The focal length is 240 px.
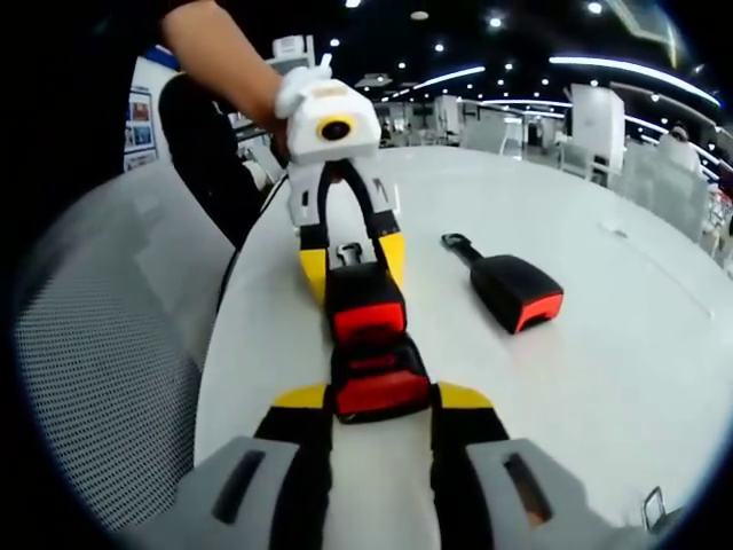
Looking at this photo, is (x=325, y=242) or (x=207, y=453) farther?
(x=325, y=242)

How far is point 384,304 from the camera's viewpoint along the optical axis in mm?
146

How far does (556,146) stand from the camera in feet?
11.58

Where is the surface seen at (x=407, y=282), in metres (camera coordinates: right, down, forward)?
(0.029, 0.002, 0.213)

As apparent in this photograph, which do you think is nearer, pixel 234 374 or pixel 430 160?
pixel 234 374

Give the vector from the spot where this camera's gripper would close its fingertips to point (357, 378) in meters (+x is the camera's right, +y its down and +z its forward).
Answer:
(-0.012, -0.016, -0.020)

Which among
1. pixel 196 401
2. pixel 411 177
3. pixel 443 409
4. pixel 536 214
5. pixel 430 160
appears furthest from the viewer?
pixel 430 160

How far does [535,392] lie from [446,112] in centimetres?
610.8

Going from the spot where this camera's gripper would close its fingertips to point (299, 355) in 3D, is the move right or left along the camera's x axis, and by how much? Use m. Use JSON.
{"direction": "left", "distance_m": 0.056}

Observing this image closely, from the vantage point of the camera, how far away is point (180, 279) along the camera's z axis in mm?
192

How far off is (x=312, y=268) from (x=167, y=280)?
154mm

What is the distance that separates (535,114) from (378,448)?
259.86 inches

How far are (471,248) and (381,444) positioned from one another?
202mm

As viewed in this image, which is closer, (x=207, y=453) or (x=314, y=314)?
(x=207, y=453)

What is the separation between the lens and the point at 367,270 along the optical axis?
0.617 ft

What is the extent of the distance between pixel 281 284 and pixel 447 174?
21.28 inches

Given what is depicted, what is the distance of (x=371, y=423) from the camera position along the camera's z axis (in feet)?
0.37

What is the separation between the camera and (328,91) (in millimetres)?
138

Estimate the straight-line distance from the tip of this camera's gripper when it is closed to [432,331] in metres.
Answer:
0.06

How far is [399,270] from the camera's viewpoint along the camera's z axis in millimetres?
195

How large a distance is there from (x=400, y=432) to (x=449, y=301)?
4.34 inches

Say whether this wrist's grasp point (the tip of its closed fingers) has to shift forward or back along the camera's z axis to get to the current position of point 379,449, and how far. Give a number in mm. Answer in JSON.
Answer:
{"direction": "back", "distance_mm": 26}

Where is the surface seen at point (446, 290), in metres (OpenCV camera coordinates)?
(0.060, 0.008, 0.197)

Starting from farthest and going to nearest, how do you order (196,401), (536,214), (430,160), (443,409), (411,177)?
1. (430,160)
2. (411,177)
3. (536,214)
4. (196,401)
5. (443,409)

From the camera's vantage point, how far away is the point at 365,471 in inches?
3.56

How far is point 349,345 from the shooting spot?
0.13m

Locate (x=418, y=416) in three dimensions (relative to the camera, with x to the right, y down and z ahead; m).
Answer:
(0.024, 0.073, 0.113)
